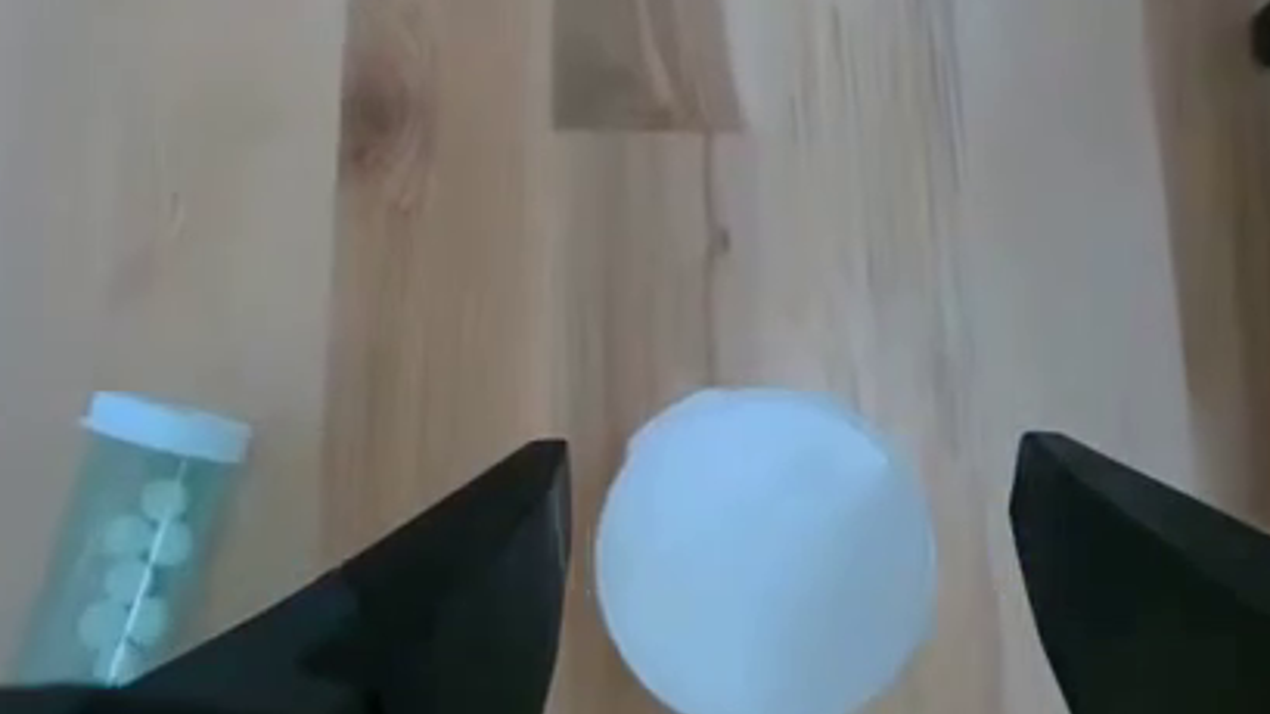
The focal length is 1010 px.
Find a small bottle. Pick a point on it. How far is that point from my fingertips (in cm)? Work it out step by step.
Where the fingertips would meet: at (801, 479), depth: about 10.9 cm
Small bottle: at (169, 448), depth: about 17.1 cm
Forward = object depth - fingertip depth = 17.1 - 10.9 = 6.2 cm
Right of the fingertips: about -10.2 cm
Down from the fingertips: about 0.6 cm
Total distance = sqrt(forward^2 + right^2 + down^2) = sqrt(6.2^2 + (-10.2)^2 + 0.6^2) = 12.0 cm
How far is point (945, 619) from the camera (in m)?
0.197
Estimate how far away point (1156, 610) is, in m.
0.077
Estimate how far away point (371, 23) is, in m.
0.213
